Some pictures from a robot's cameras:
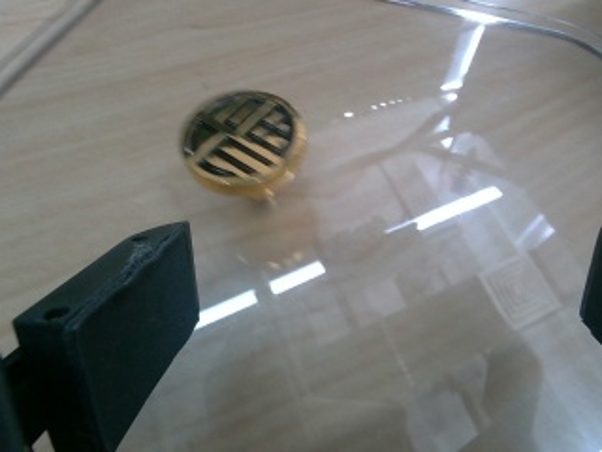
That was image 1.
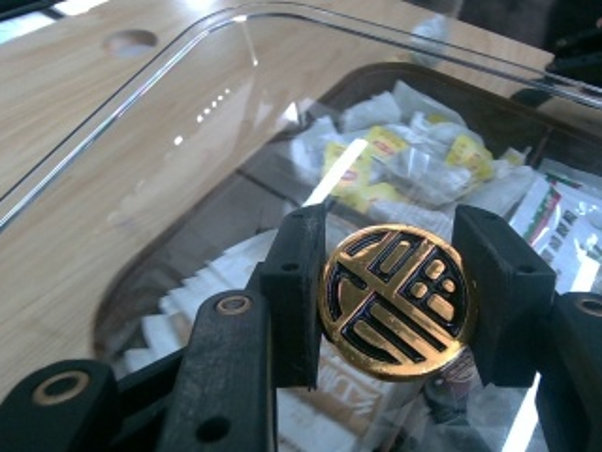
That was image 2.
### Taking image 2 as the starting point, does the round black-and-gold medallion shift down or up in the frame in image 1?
up

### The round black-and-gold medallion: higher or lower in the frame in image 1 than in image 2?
higher

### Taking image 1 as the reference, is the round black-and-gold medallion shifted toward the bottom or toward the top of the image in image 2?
toward the bottom

